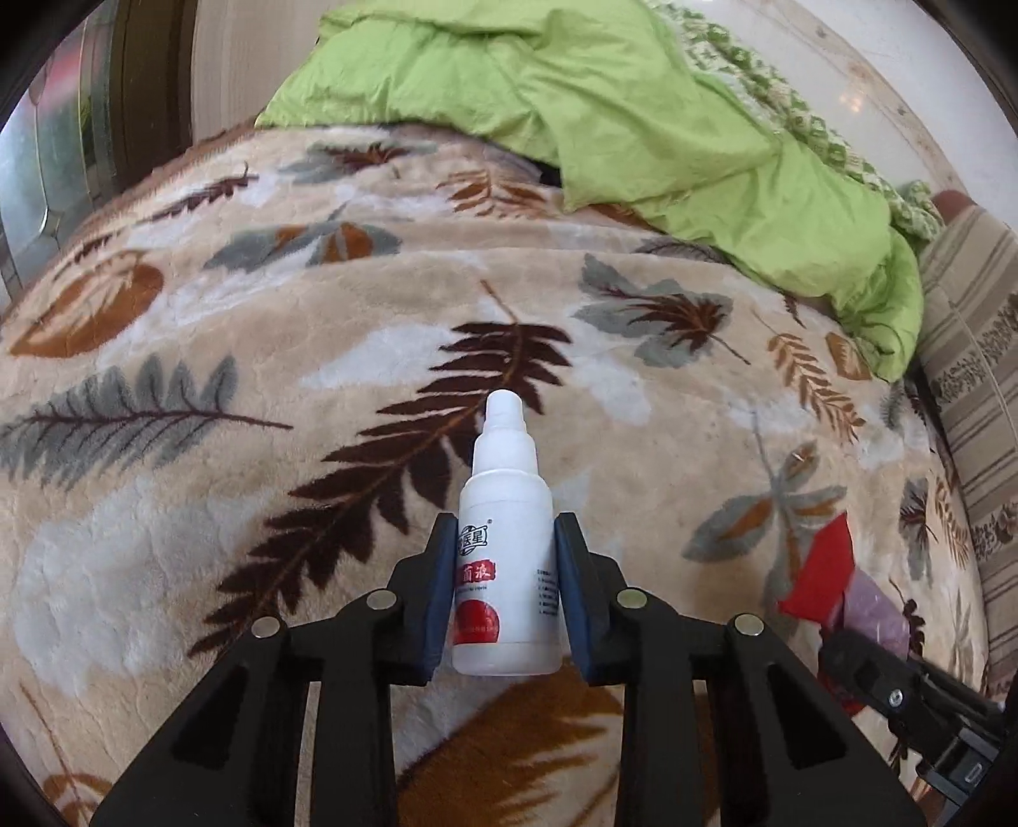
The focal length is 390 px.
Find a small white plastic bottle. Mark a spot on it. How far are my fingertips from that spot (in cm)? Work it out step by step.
Where the fingertips would meet: pixel (506, 525), depth ≈ 13.1 cm
Small white plastic bottle: pixel (507, 576), depth ≈ 9.7 cm
Ahead = object depth − fingertip depth = 9.7 − 13.1 = -3.4 cm
Right of the fingertips ≈ 0.0 cm
Down from the fingertips ≈ 0.5 cm
Total distance = √(ahead² + right² + down²) = √((-3.4)² + 0.0² + 0.5²) = 3.4 cm
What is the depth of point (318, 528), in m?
0.120
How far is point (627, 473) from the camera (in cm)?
17.0
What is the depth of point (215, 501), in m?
0.111
